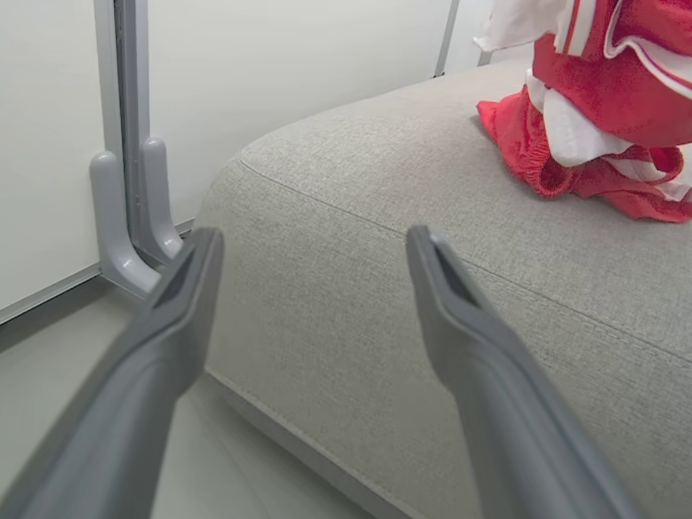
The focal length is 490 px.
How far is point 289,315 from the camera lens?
0.40 metres

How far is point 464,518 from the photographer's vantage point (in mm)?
375

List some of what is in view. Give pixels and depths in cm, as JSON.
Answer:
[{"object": "seat", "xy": [590, 341], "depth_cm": 29.3}, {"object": "grey post", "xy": [135, 190], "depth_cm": 68.3}]

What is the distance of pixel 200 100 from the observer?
2.328 feet

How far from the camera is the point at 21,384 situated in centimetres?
58.8

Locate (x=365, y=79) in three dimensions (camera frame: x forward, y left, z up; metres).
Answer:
(1.106, -0.047, 0.419)

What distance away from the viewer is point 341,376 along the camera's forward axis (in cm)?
38.7

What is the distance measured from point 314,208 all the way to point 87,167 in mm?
382

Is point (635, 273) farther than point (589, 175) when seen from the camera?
No

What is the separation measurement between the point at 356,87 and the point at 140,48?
590mm

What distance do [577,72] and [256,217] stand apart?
25.7 centimetres

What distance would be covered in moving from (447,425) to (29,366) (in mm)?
534

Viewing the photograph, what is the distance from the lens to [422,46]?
1285 mm

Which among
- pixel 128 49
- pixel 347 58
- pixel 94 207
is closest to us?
pixel 128 49

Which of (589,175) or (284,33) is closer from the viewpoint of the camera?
(589,175)

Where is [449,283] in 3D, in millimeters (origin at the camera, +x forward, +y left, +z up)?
(88, -18, -4)

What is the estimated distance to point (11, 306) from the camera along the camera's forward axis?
1.921 feet

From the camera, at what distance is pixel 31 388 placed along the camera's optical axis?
58.5cm
